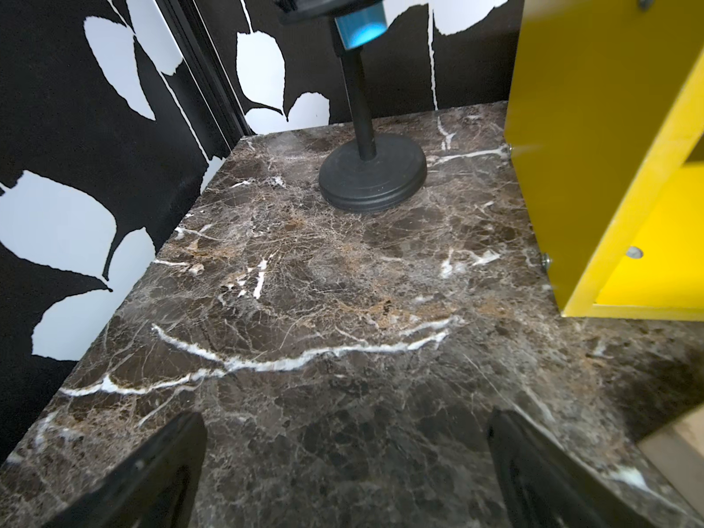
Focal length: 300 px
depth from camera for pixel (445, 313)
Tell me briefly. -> Close to 0.192 metres.
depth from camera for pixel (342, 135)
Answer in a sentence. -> It's roughly 0.371 metres from the lens.
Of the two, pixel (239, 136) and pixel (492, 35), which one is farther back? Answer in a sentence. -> It would be pixel (239, 136).
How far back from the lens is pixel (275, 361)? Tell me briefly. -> Approximately 0.195 metres.
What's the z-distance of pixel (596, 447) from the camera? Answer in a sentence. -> It's about 0.137 metres away.
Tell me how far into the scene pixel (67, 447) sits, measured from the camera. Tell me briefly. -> About 0.185 metres from the camera.
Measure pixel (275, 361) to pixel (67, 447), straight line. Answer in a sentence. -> That's roughly 0.139 metres.
